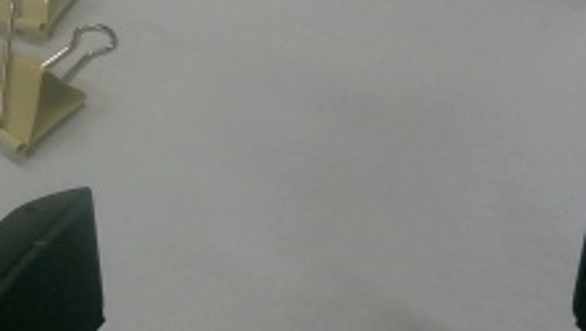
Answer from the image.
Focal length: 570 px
- Measure the straight-line distance from the surface at 298,200 to the surface at 516,269. Answer in centimetres. A rough figure will do. Number only.
= 6
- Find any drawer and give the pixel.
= Not in view
- What distance is the clips located at 9,88 from the camera at in centimetres? A rough figure will do. Number only.
= 17
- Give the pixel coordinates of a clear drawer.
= Not in the image
